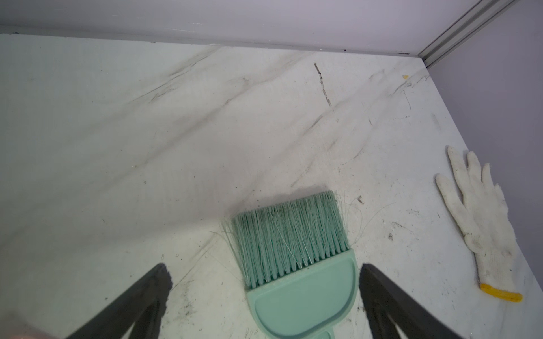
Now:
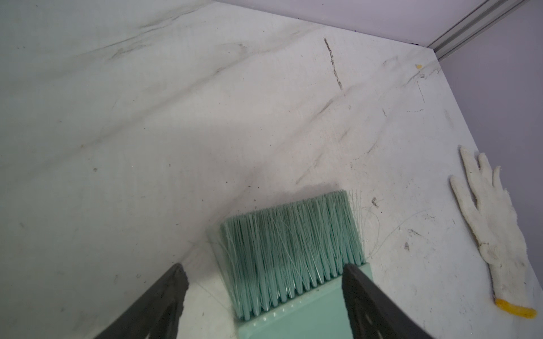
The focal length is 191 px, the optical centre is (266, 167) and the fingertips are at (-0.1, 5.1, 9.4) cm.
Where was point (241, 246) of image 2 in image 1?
[248, 235]
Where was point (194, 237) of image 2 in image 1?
[214, 228]
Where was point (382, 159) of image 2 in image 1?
[368, 163]
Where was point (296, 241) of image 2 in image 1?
[290, 231]
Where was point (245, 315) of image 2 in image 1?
[252, 284]
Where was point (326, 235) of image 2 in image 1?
[315, 227]
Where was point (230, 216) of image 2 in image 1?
[239, 213]
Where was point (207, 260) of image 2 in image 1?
[223, 244]
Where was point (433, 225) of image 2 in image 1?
[417, 218]
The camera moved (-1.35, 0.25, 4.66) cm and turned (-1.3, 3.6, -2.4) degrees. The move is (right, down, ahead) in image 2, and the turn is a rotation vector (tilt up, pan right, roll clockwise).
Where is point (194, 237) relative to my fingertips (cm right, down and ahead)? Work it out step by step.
Match in image 1: (214, 228)
Lens distortion: small
With the camera's turn undone = (214, 228) rotated by (1.3, -3.6, 2.4) degrees = (199, 222)
Shift in y = 222 - 237 = -15 px
Pixels from centre = 222 - 167 = 55 px
Depth = (focal length * move down - pixels from centre * move ahead) / shift = (191 * 0.25 - 55 * 4.66) / (-15) = (47.75 - 256.3) / (-15) = -208.55 / (-15) = 13.9 cm
Right of the camera ≈ -5.2 cm
Down from the camera ≈ 4.7 cm
From the fingertips = (right, down, depth) - fingertips = (-5.2, 4.7, 13.9) - (-0.1, 5.1, 9.4) = (-5.1, -0.4, 4.5) cm
Would the fingertips close on that exact spot? no
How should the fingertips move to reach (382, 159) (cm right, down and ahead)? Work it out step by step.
Match in image 1: (368, 163)
Lens distortion: small
With the camera's turn undone = (368, 163) rotated by (1.3, -3.6, 2.4) degrees = (353, 163)
Shift in x = 353 - 382 = -29 px
Pixels from centre = 353 - 266 = 87 px
Depth = (focal length * move right - pixels from centre * move ahead) / shift = (191 * (-1.35) - 87 * 4.66) / (-29) = (-257.85 - 405.42) / (-29) = -663.27 / (-29) = 22.9 cm
Right of the camera = (x - centre x) * depth / focal length = (382 - 266) * 22.9 / 191 = 13.9 cm
Down from the camera = (y - centre y) * depth / focal length = (159 - 167) * 22.9 / 191 = -1.0 cm
From the fingertips = (right, down, depth) - fingertips = (13.9, -1.0, 22.9) - (-0.1, 5.1, 9.4) = (14.0, -6.1, 13.5) cm
Would the fingertips close on that exact spot? no
